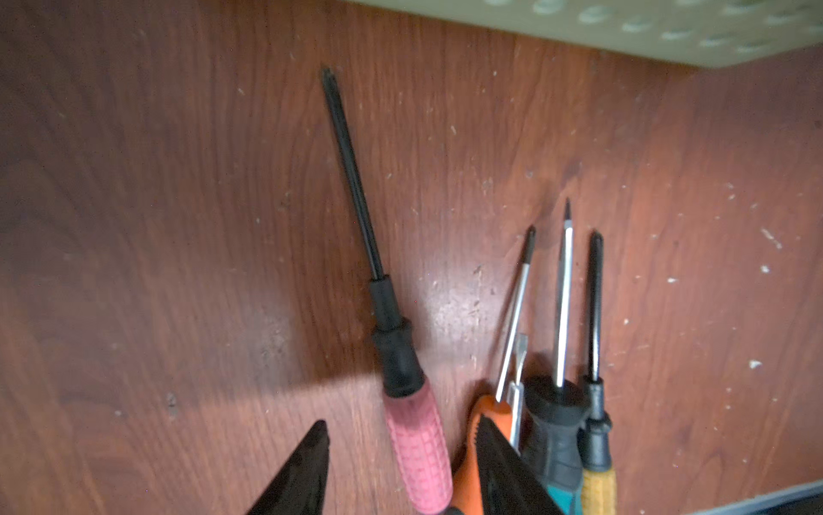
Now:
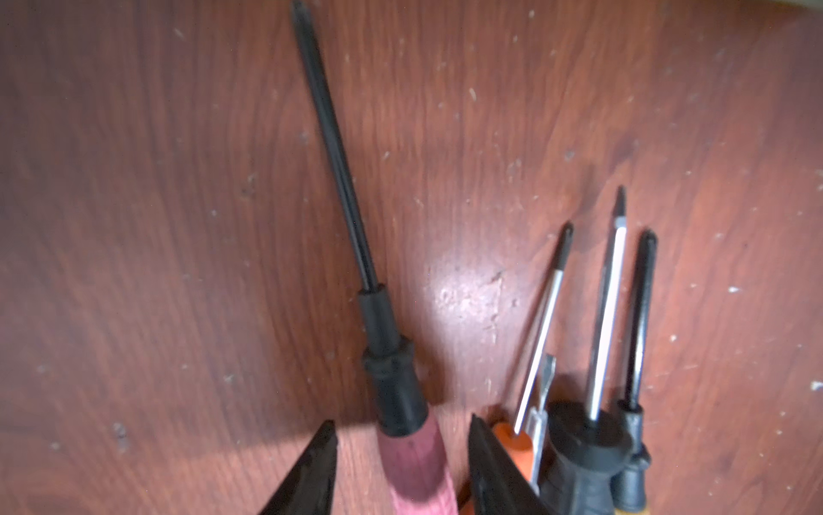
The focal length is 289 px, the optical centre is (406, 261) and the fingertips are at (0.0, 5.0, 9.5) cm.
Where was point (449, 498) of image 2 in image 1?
[442, 453]
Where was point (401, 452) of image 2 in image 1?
[403, 409]
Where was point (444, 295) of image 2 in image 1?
[436, 285]
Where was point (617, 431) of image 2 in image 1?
[580, 397]
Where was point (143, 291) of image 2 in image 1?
[200, 282]
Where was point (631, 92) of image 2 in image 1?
[573, 127]
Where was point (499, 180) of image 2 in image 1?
[476, 193]
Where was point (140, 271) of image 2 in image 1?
[199, 266]
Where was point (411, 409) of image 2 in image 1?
[411, 375]
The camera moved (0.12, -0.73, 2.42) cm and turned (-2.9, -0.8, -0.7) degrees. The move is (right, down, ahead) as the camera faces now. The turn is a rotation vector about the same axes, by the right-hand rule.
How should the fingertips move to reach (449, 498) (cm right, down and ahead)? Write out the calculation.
In image 1: (442, 453)
Lens distortion: small
With the camera's turn undone = (442, 453) rotated by (2.9, 0.8, 0.7) degrees = (443, 433)
Parallax in y = 433 - 498 = -65 px
Pixels from centre = 433 - 261 = 172 px
Depth = (focal length × move down - pixels from centre × move ahead) / parallax = (289 × (-0.73) - 172 × 2.42) / (-65) = (-210.97 - 416.24) / (-65) = -627.21 / (-65) = 9.6 cm
Right of the camera ≈ 1.4 cm
Down from the camera ≈ 7.4 cm
Offset = (right, down, depth) - fingertips = (1.4, 7.4, 9.6) - (0.0, 5.0, 9.5) = (1.4, 2.4, 0.1) cm
Would closing now pinch that exact spot? no
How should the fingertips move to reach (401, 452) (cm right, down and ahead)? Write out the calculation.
In image 1: (403, 409)
Lens distortion: small
With the camera's turn undone = (403, 409) rotated by (2.9, 0.8, 0.7) degrees = (405, 391)
Parallax in y = 391 - 452 = -61 px
Pixels from centre = 391 - 261 = 130 px
Depth = (focal length × move down - pixels from centre × move ahead) / parallax = (289 × (-0.73) - 130 × 2.42) / (-61) = (-210.97 - 314.6) / (-61) = -525.57 / (-61) = 8.6 cm
Right of the camera ≈ -0.2 cm
Down from the camera ≈ 5.3 cm
Offset = (right, down, depth) - fingertips = (-0.2, 5.3, 8.6) - (0.0, 5.0, 9.5) = (-0.2, 0.3, -0.9) cm
Would closing now pinch that exact spot? yes
